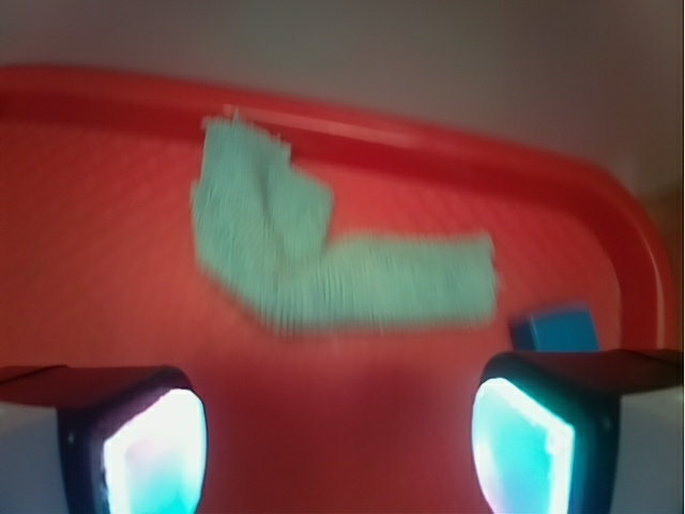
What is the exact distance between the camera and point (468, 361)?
5.54 inches

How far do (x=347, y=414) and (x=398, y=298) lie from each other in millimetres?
48

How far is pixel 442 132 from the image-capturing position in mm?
143

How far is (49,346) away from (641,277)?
9.56 inches

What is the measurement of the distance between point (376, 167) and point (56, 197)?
0.421 ft

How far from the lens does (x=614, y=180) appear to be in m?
0.149

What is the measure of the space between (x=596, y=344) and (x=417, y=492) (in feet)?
0.298

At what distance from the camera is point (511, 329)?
0.143 metres

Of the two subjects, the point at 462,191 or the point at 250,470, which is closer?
the point at 250,470

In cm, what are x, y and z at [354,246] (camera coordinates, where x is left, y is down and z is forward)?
(-1.1, -0.6, 12.9)

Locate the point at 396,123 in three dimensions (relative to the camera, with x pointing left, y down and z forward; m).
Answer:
(-0.029, -0.056, 0.141)

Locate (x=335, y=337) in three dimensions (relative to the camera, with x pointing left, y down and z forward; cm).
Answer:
(-0.4, 2.9, 13.7)

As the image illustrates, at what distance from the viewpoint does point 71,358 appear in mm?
123

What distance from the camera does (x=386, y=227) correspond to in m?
0.145

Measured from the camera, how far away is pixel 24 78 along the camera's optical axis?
0.126m

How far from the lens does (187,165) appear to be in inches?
5.52

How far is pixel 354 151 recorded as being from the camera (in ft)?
0.467

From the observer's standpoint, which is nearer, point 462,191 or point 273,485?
point 273,485

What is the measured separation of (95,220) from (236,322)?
2.66 inches

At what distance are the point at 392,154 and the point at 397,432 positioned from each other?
10.9 centimetres
